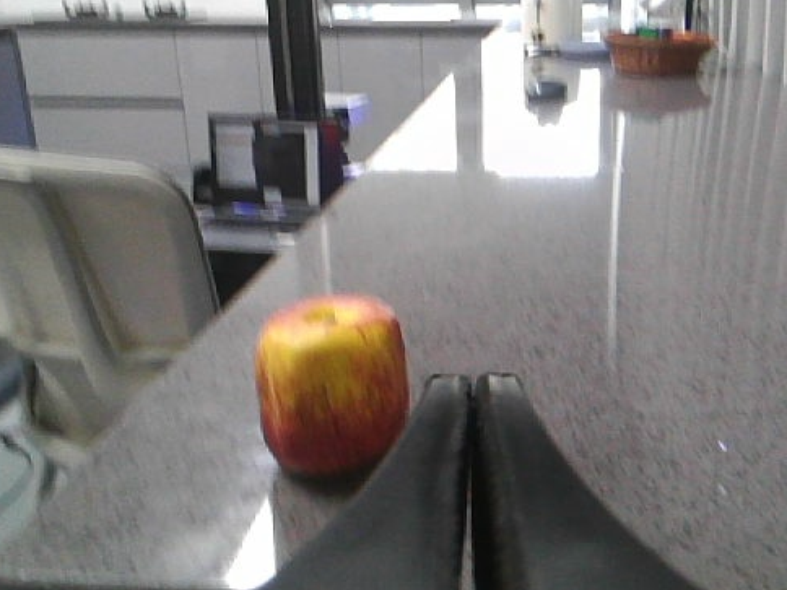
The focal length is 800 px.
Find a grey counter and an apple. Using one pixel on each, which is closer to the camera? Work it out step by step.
Grey counter: pixel (721, 291), depth ≈ 55.6 cm
Apple: pixel (334, 382), depth ≈ 32.8 cm
Compare the depths: 32.8 < 55.6
Closer: apple
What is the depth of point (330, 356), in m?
0.328
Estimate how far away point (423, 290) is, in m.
0.566
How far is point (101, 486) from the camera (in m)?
0.344
